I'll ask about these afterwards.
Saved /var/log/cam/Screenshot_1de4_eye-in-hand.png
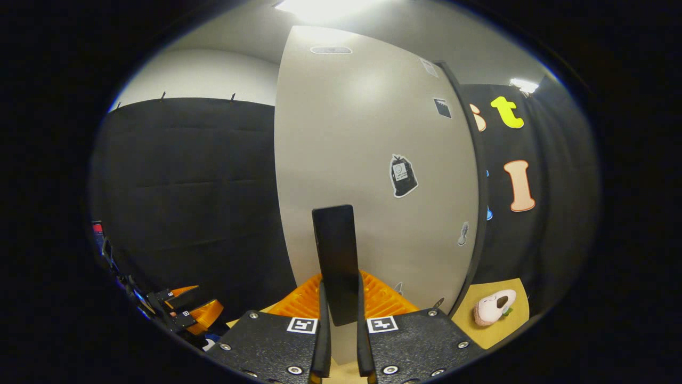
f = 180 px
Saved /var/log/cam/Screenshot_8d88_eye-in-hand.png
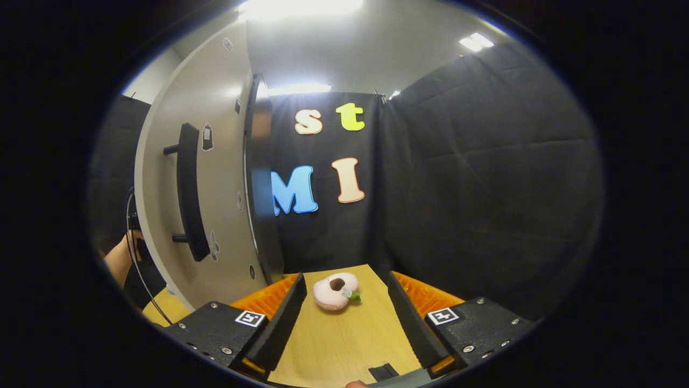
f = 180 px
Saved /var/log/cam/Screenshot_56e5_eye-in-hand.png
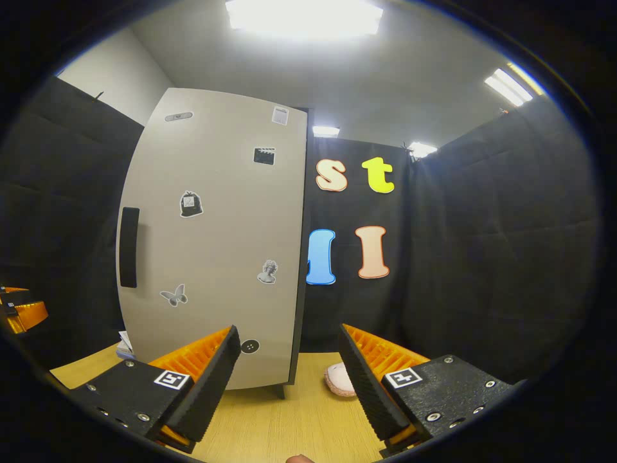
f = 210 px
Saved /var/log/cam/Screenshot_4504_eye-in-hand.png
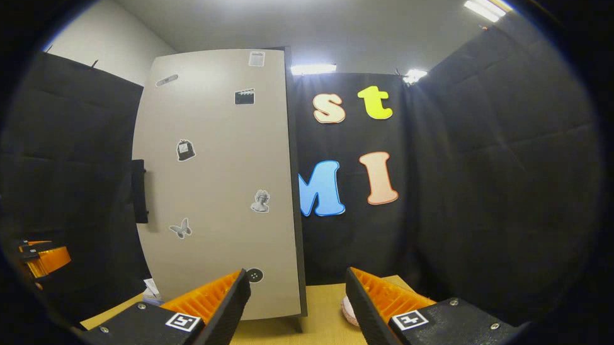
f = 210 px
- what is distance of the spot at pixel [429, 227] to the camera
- 852 millimetres
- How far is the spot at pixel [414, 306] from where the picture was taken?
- 75 millimetres
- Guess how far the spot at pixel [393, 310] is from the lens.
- 78 millimetres
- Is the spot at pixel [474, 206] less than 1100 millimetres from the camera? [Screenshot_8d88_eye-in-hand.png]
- yes
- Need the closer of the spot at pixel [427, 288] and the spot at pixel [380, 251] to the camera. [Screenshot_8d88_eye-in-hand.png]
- the spot at pixel [427, 288]
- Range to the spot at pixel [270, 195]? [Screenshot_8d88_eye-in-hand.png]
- 618 millimetres
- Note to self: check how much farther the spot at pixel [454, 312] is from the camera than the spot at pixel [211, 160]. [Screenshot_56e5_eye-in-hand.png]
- 335 millimetres
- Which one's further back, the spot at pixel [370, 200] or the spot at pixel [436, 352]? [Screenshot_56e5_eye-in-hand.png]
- the spot at pixel [370, 200]
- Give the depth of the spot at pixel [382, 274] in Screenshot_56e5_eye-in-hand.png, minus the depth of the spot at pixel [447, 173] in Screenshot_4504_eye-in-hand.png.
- 190 millimetres
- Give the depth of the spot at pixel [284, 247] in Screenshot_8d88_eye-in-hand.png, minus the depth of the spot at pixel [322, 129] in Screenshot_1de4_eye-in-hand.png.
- 805 millimetres
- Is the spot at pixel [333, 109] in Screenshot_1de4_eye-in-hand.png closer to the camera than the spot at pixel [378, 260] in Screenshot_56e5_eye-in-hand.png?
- yes
